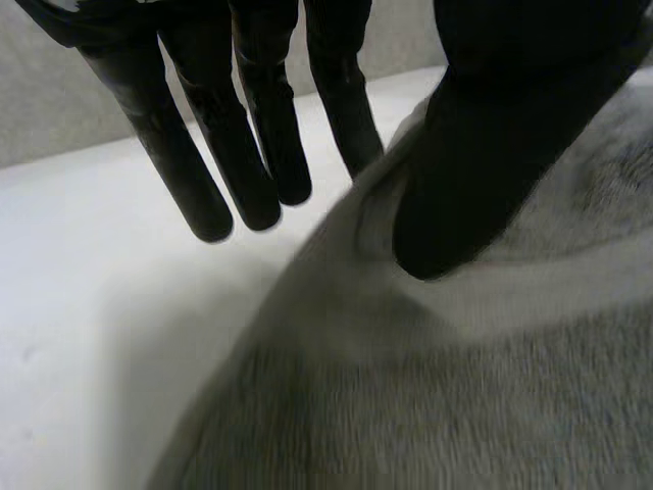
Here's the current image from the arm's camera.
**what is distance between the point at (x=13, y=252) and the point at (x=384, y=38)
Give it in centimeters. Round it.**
79

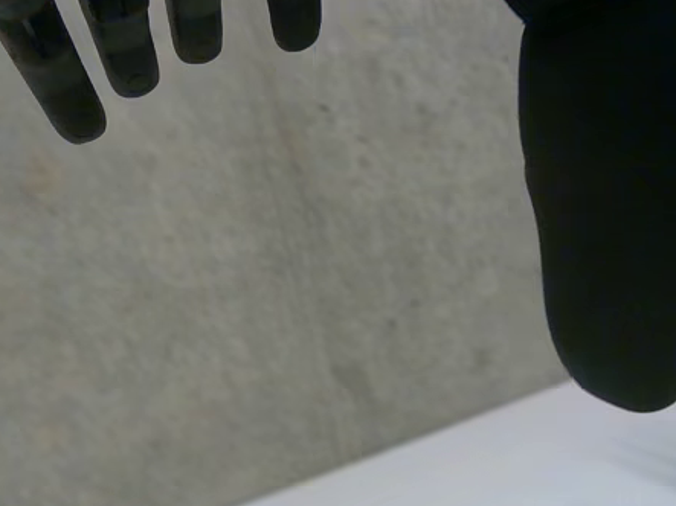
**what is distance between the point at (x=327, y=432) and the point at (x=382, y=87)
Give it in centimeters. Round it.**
43

